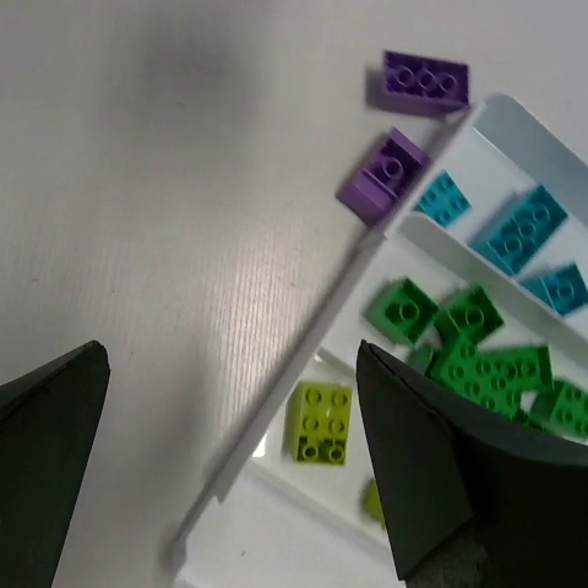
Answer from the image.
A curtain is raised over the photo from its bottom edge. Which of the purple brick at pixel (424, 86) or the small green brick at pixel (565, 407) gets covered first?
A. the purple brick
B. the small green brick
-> B.
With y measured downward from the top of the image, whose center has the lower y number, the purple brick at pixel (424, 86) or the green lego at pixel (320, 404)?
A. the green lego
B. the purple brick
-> B.
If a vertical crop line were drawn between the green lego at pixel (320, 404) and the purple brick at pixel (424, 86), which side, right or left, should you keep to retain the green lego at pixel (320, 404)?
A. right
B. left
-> B.
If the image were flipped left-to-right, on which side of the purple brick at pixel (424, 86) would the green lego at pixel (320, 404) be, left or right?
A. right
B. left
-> A.
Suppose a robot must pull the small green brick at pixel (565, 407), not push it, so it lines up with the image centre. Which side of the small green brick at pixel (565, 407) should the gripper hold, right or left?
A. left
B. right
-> A.
